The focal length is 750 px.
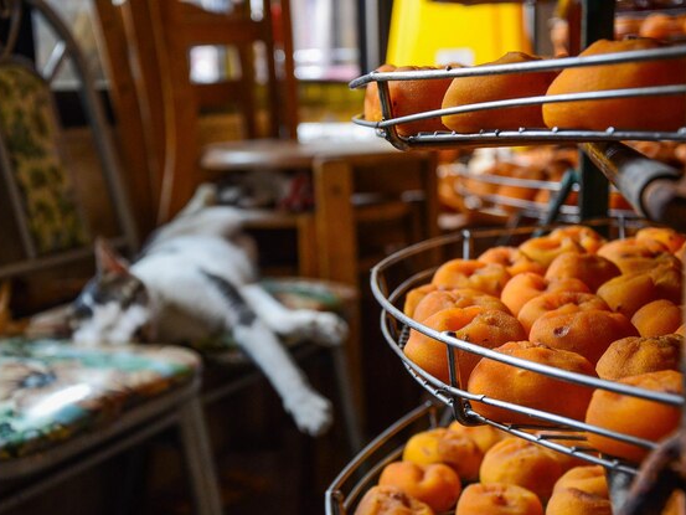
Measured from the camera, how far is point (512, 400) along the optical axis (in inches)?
17.3

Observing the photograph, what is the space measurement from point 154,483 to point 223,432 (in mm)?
255

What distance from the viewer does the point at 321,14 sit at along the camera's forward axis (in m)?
4.56

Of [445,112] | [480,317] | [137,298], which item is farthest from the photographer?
[137,298]

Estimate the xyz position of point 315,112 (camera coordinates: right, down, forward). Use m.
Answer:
(-0.12, -0.63, 3.24)

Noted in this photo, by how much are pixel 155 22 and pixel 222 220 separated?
53 cm

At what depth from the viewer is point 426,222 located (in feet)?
6.76

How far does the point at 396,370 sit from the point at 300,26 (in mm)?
3107

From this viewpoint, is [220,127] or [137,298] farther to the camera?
[220,127]

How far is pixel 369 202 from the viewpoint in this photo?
1969 millimetres

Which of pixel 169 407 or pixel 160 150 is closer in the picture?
pixel 169 407

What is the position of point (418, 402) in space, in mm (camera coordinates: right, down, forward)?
(215, 413, 2133)

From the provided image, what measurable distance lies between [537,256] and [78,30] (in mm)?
1632

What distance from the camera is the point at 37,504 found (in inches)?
58.6

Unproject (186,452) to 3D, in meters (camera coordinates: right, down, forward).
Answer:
(-0.24, 0.30, 1.17)

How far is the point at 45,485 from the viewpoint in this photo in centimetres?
100

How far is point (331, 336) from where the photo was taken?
143 cm

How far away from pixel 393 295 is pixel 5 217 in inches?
47.8

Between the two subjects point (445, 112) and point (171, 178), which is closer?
point (445, 112)

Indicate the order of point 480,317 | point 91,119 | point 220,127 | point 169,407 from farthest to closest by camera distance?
point 220,127, point 91,119, point 169,407, point 480,317

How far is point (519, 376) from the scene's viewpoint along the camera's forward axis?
1.45ft

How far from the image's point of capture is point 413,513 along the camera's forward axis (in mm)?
582

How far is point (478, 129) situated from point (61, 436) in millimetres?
677
